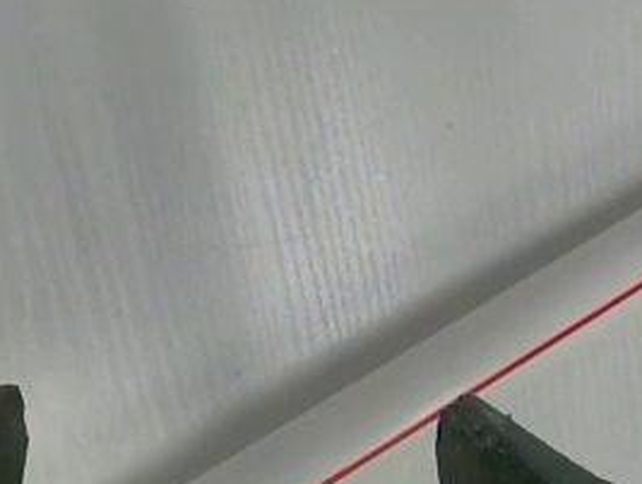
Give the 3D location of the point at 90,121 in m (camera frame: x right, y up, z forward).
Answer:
(-0.059, 0.030, 0.235)

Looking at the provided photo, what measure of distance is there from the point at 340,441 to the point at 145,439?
0.053m

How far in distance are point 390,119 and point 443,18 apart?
1.25 inches

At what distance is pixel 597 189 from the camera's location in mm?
296

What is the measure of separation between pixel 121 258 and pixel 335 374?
7.1 cm

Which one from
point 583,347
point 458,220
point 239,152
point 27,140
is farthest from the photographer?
point 583,347

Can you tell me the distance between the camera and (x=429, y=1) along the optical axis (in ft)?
0.878

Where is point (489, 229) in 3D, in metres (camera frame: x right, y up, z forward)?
(0.049, 0.003, 0.283)

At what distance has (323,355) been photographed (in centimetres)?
26.7

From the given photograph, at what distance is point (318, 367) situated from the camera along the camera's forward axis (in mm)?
267

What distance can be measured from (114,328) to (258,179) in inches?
2.18

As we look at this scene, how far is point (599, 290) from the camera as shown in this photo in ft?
0.909

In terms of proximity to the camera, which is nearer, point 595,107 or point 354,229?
point 354,229

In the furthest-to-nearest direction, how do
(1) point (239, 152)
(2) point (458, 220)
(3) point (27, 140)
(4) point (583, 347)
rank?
1. (4) point (583, 347)
2. (2) point (458, 220)
3. (1) point (239, 152)
4. (3) point (27, 140)

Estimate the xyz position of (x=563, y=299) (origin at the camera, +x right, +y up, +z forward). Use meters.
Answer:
(0.068, -0.017, 0.276)

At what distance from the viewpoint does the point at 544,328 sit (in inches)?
10.59

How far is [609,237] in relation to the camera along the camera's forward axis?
29.2 cm

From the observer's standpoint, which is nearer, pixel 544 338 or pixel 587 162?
pixel 544 338

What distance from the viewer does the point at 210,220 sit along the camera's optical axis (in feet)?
0.820

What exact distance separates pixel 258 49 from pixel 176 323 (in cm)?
7.6

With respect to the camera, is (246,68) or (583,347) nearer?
(246,68)

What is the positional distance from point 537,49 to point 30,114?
146 millimetres

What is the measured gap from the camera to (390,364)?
0.268 m
